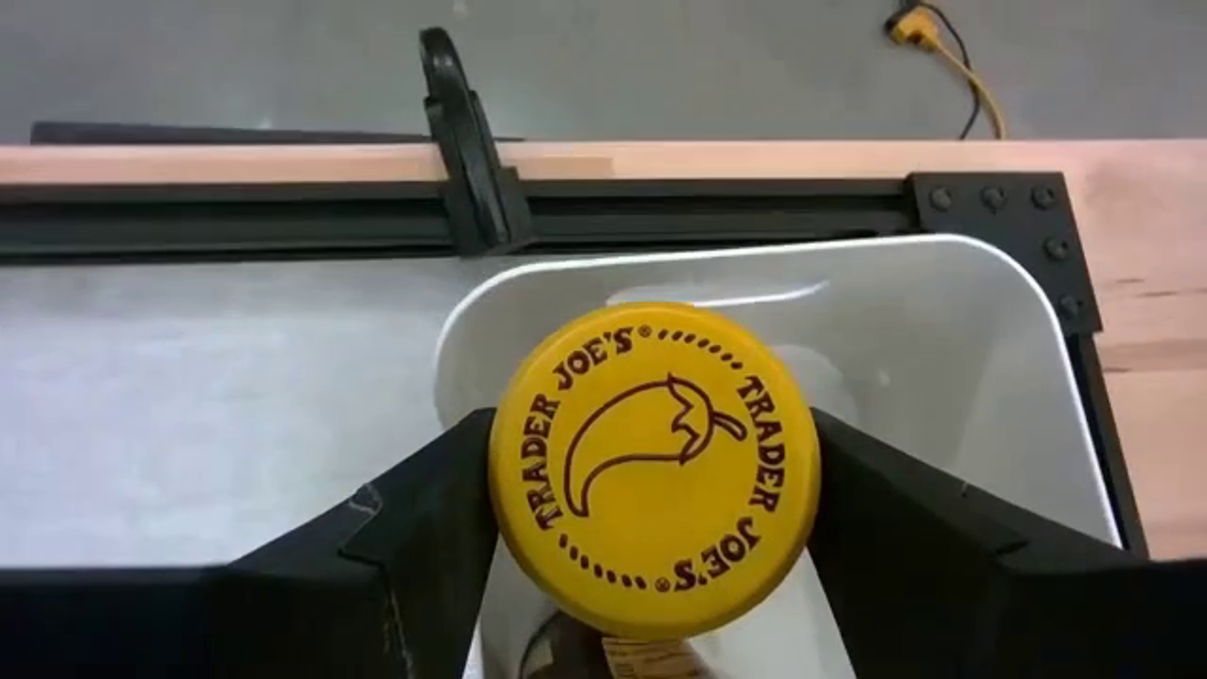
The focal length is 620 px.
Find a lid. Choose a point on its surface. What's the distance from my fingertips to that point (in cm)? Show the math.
Where the fingertips would meet: at (661, 443), depth ≈ 10.9 cm
Lid: at (655, 464), depth ≈ 8.5 cm
Forward = object depth − fingertip depth = 8.5 − 10.9 = -2.4 cm
Right of the fingertips ≈ -0.3 cm
Down from the fingertips ≈ -0.1 cm
Distance = √(forward² + right² + down²) = √((-2.4)² + (-0.3)² + (-0.1)²) = 2.4 cm
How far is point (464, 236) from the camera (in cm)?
19.2
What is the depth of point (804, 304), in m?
0.167
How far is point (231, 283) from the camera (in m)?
0.200
